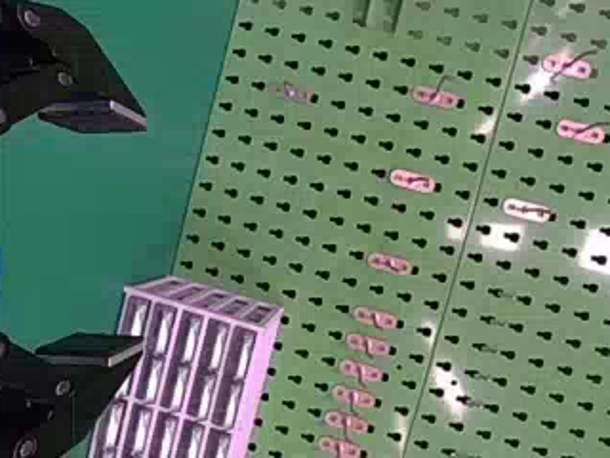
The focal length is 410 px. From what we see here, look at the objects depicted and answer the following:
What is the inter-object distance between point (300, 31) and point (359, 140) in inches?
8.61

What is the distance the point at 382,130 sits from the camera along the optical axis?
719mm

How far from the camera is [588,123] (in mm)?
672

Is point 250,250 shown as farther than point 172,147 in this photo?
Yes

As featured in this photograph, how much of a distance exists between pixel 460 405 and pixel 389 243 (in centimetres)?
31.4

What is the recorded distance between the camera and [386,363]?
2.393 feet

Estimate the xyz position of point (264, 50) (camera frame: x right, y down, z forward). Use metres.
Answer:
(-0.073, -0.321, 0.743)

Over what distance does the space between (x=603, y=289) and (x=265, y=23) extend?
0.748 metres

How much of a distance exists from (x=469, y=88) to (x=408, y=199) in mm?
216

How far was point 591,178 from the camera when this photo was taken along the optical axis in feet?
2.208

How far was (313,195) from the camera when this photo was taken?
73.8cm

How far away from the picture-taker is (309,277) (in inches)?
29.29

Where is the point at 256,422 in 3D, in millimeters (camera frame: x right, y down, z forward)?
(-91, 366, 777)

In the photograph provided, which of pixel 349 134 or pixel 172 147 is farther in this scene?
pixel 349 134

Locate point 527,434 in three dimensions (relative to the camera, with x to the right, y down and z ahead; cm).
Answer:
(39.0, 36.0, 69.9)

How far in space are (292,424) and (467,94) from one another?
0.668 metres

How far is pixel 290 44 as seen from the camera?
0.737 meters

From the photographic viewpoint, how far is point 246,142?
2.552 ft

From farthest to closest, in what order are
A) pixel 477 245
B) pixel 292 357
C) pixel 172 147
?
pixel 292 357 > pixel 477 245 > pixel 172 147

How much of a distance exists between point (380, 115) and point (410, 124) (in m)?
0.056

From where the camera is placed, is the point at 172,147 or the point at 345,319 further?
the point at 345,319

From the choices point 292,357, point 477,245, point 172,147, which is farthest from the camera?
point 292,357

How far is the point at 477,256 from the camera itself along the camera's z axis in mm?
713
